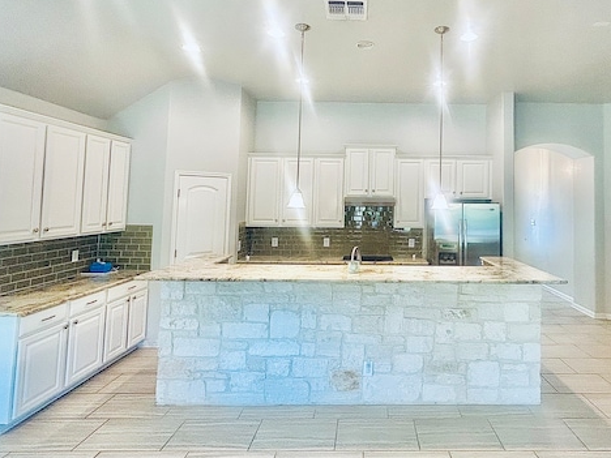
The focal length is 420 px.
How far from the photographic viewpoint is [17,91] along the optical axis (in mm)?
3743

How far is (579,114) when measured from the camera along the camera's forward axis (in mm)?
5926

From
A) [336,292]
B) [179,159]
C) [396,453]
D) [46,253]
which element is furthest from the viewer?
[179,159]

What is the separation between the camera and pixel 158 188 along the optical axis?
5.07 meters

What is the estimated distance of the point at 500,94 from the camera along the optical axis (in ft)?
17.8

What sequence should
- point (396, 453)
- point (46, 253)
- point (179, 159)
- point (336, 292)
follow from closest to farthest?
1. point (396, 453)
2. point (336, 292)
3. point (46, 253)
4. point (179, 159)

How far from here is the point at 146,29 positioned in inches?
145

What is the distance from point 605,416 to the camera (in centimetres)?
326

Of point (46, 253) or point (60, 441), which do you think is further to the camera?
point (46, 253)

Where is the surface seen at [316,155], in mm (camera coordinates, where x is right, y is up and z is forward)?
(163, 1040, 5801)

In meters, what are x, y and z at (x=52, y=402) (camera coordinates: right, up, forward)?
(-2.06, -1.41, 3.61)

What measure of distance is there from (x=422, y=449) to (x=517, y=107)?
5.01 m

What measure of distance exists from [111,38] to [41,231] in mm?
1822

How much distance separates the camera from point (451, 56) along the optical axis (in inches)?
163

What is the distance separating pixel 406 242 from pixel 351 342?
288 cm

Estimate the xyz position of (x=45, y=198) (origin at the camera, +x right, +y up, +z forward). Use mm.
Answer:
(-2251, 273, 3692)

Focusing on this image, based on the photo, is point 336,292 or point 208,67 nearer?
point 336,292

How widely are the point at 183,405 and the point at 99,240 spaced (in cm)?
256

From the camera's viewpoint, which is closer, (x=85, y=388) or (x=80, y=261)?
(x=85, y=388)

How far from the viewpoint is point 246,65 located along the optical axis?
181 inches

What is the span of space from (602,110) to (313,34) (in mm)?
4820

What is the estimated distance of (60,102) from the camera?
4.27 meters

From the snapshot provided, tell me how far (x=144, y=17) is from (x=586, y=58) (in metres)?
4.27
